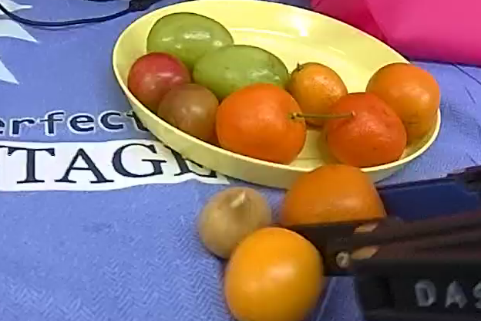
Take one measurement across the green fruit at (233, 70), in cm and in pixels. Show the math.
Actual size ~ 4.5 cm
Edge pixels: (194, 79), (281, 61)
Apparent size = sqrt((281 - 194)**2 + (79 - 61)**2) = 89 px
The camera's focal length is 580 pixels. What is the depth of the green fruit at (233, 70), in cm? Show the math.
Distance from the camera = focal length * actual size / apparent size = 580 * 4.5 / 89 = 29.3 cm
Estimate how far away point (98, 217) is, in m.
0.228
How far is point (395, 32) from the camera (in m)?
0.366
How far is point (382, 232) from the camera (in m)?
0.160
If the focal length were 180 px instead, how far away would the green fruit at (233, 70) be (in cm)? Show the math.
Distance from the camera = focal length * actual size / apparent size = 180 * 4.5 / 89 = 9.1 cm
